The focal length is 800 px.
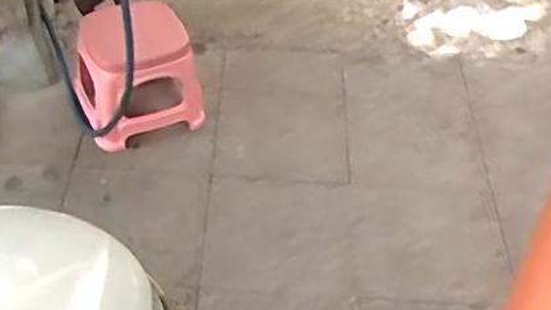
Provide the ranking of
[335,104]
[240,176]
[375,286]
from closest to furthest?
[375,286] → [240,176] → [335,104]

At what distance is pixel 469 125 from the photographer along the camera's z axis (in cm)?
185.4

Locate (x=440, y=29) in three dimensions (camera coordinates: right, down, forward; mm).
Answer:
(415, -316, 2048)

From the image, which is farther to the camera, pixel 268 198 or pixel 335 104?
pixel 335 104

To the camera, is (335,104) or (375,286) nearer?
(375,286)

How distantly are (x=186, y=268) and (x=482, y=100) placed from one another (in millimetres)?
863

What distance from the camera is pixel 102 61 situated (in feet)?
5.256

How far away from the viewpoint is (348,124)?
1816 millimetres

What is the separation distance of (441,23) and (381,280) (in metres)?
0.828

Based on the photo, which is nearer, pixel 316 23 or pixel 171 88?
pixel 171 88

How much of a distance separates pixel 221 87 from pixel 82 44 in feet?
1.114

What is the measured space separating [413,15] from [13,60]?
99.9 centimetres

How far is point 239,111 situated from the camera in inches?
69.49

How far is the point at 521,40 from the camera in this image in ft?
6.820

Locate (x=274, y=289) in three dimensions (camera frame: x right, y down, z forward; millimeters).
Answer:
(-3, 244, 1469)

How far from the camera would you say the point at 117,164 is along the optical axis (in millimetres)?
1627

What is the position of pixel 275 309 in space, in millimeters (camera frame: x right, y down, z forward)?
(0, 275, 1440)

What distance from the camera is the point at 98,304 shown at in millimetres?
597

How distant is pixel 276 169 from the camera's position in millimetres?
1678

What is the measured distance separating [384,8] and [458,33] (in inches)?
7.75

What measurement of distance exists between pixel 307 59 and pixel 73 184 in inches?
26.18

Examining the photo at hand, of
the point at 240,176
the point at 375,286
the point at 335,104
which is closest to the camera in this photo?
the point at 375,286

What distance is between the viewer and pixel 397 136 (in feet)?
5.975
